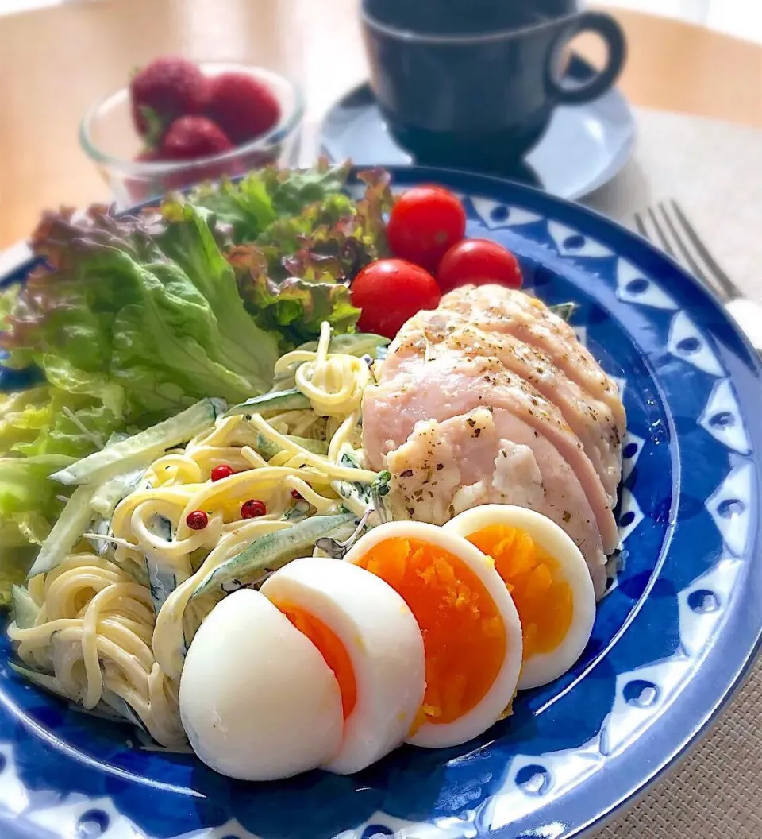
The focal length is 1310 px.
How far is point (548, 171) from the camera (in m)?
0.50
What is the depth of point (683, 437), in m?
0.36
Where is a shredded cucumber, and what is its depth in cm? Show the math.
Position in the image: (142, 445)
Edges: (59, 481), (225, 406)
Span in the image = sqrt((225 - 59)^2 + (481 - 406)^2) = 182 px
Actual span: about 5.1 cm
Depth = focal length * actual span / span in the image = 1310 * 5.1 / 182 = 36.7 cm
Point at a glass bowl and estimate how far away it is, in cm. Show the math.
Position in the image: (170, 175)
Edges: (91, 159), (301, 121)
Span in the image = sqrt((301 - 91)^2 + (159 - 121)^2) = 213 px
Actual span: about 8.3 cm
Depth = focal length * actual span / span in the image = 1310 * 8.3 / 213 = 51.0 cm
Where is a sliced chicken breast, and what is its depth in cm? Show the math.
Position in the image: (498, 419)
Edges: (390, 346), (614, 499)
Span in the image = sqrt((614 - 390)^2 + (499 - 346)^2) = 271 px
Actual span: about 7.2 cm
Depth = focal length * actual span / span in the image = 1310 * 7.2 / 271 = 34.8 cm
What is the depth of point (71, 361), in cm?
37.8
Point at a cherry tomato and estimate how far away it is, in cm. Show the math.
Position in the image: (478, 265)
Edges: (439, 266), (518, 265)
Span in the image = sqrt((518 - 439)^2 + (266 - 265)^2) = 79 px
Actual span: about 2.5 cm
Depth = focal length * actual span / span in the image = 1310 * 2.5 / 79 = 41.5 cm
